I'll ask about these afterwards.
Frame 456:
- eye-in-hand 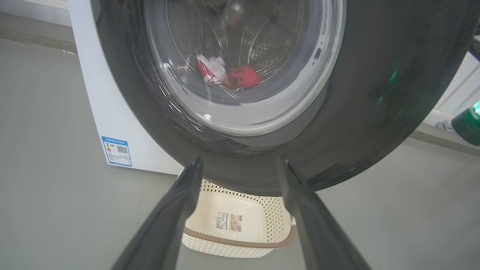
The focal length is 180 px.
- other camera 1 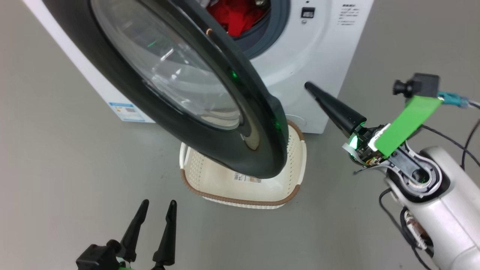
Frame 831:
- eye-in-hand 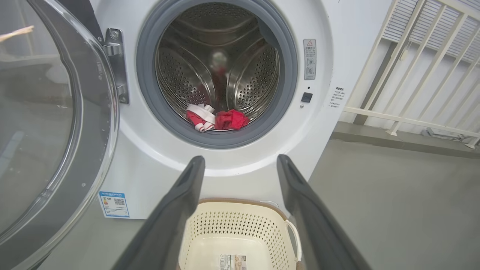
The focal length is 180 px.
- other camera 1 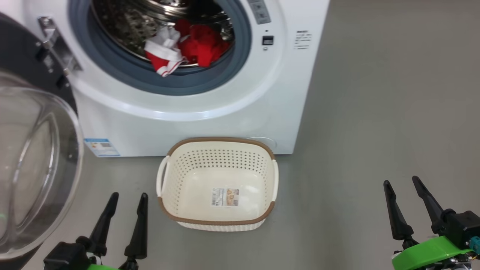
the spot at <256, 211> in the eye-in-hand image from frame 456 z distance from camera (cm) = 56.9
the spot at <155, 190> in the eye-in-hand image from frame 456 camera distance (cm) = 54.8
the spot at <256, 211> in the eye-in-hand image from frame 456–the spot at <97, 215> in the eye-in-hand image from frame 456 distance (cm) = 43.5
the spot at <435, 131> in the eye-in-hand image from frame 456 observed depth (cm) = 130.1
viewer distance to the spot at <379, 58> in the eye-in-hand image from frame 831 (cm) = 121.3
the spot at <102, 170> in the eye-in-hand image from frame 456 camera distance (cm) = 55.6
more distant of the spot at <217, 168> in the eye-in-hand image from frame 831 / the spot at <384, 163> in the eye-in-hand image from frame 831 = spot at <384, 163> in the eye-in-hand image from frame 831
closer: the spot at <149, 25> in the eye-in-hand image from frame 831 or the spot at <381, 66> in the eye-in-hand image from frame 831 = spot at <149, 25> in the eye-in-hand image from frame 831
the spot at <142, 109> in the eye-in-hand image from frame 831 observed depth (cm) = 39.4
